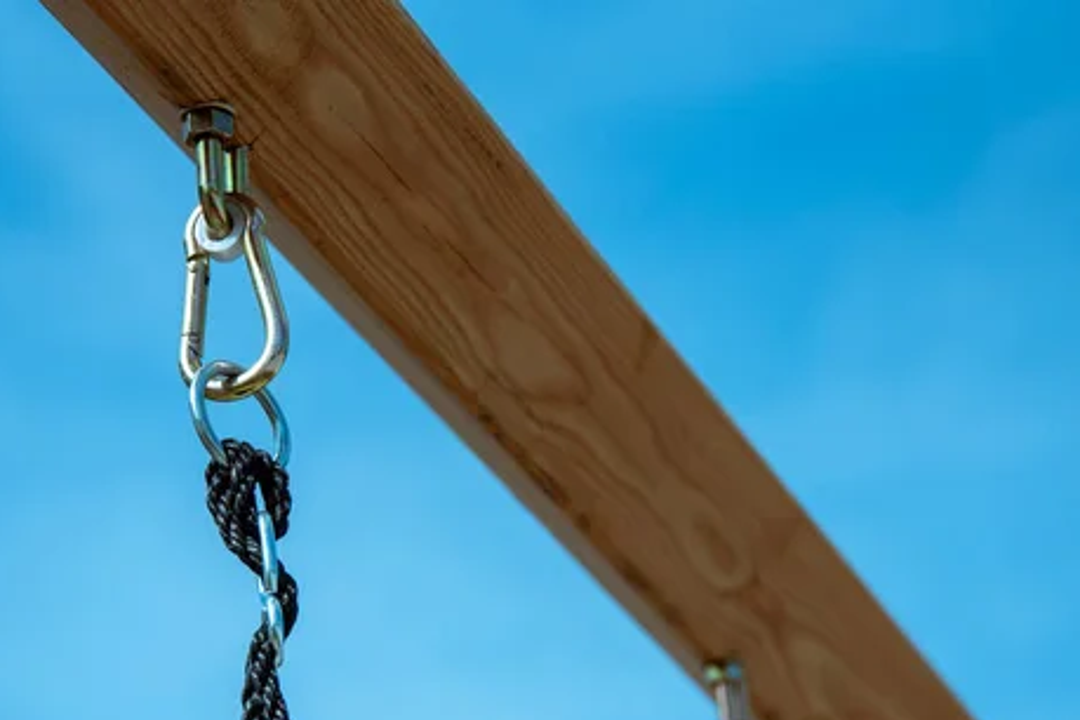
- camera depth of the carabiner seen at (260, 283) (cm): 112
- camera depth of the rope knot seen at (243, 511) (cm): 109
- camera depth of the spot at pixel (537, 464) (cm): 141
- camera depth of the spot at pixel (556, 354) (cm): 139
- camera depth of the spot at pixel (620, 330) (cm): 142
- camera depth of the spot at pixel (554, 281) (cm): 136
